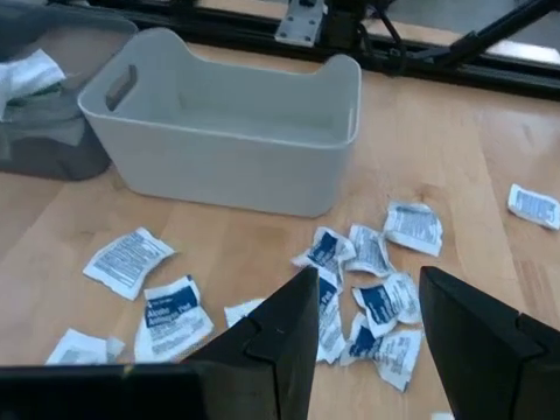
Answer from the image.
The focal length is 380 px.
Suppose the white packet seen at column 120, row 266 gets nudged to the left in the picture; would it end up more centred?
no

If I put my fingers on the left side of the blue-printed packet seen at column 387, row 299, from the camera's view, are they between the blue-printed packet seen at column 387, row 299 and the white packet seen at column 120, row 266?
yes

